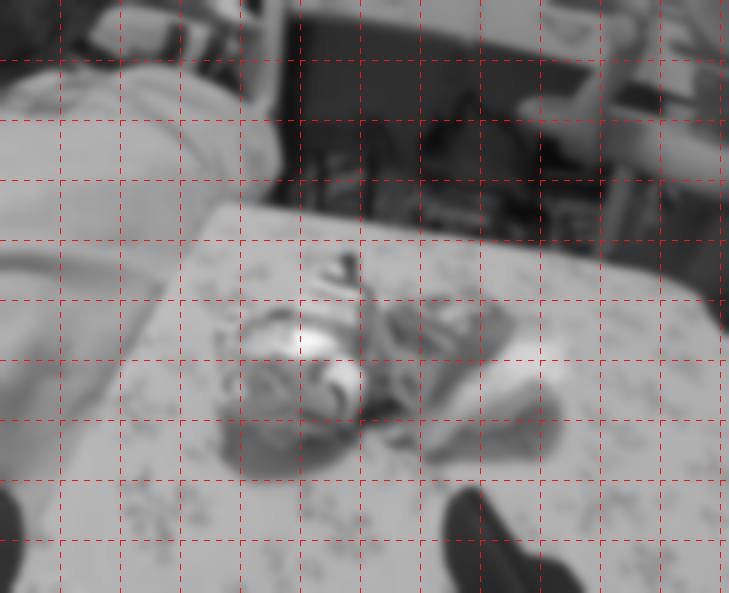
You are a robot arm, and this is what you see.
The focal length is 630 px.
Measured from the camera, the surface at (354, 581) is 0.249 metres away.
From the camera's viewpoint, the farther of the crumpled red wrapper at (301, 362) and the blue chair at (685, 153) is the blue chair.
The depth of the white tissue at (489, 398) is 0.339 metres.
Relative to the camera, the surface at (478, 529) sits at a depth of 0.104 metres.
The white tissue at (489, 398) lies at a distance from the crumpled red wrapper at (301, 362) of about 0.107 metres.
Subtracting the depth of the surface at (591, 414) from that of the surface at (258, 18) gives 0.839 metres.
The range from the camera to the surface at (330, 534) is 0.271 metres.
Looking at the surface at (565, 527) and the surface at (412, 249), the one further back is the surface at (412, 249).
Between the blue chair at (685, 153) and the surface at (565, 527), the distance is 0.677 metres.
